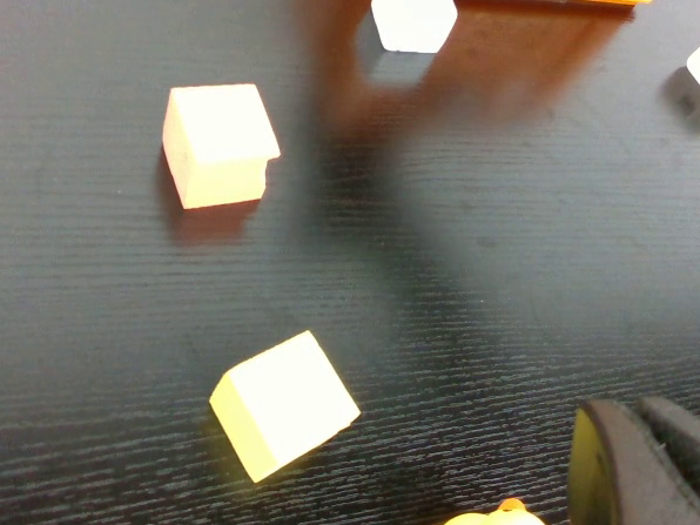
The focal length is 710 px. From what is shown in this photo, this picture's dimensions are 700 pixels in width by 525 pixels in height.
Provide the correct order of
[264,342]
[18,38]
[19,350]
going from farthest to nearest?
[18,38] → [264,342] → [19,350]

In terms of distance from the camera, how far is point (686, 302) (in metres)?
0.395

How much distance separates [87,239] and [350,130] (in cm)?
14.6

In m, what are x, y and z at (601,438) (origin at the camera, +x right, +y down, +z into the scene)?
(0.034, 0.024, 0.096)

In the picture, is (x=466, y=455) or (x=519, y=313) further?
(x=519, y=313)

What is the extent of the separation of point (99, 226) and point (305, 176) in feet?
0.329

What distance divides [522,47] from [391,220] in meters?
0.180

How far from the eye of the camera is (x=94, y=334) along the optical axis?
0.902ft

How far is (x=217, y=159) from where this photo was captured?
28.9 centimetres

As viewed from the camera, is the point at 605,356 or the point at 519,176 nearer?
the point at 605,356

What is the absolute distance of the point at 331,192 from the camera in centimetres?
34.8

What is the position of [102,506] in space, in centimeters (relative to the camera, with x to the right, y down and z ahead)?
(-8.5, 8.5, 24.6)

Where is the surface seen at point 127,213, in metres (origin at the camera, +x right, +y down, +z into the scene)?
(-0.095, -0.021, 0.305)

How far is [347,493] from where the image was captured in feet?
0.908

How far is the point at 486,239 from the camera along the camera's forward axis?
0.367 metres

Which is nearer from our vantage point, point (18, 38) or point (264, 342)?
point (264, 342)

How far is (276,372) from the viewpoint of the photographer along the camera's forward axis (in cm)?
25.1

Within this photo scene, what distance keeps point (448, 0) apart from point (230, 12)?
0.403 feet

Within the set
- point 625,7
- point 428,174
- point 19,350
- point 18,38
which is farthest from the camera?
point 625,7

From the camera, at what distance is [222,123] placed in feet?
0.975

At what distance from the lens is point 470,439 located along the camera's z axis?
1.007 feet

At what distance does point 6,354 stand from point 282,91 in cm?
18.7

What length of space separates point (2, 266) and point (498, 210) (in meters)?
0.239
